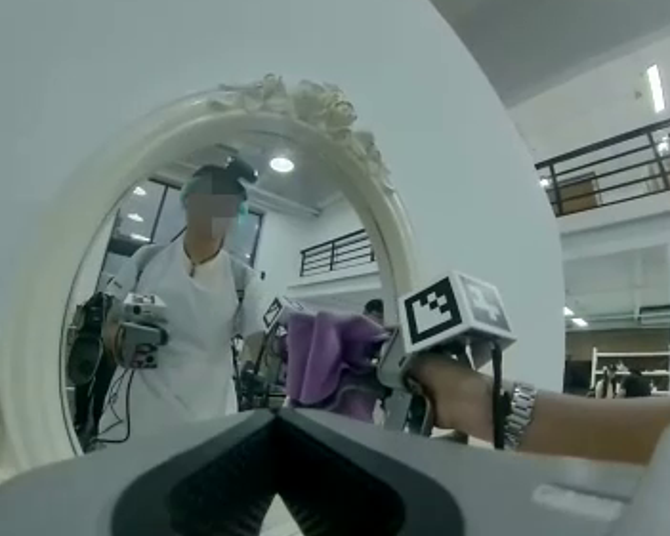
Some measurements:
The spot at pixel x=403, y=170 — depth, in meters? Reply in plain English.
From where the picture was taken, the spot at pixel x=403, y=170 is about 0.529 m away.
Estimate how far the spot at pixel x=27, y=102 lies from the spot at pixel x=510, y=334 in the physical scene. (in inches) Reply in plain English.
The spot at pixel x=510, y=334 and the spot at pixel x=27, y=102 are 20.6 in apart.
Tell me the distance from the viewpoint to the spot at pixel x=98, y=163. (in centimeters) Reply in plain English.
Along the camera's viewing axis, the spot at pixel x=98, y=163 is 21.1 cm out.
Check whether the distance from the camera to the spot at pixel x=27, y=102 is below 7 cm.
no
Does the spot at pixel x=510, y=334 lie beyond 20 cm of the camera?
yes
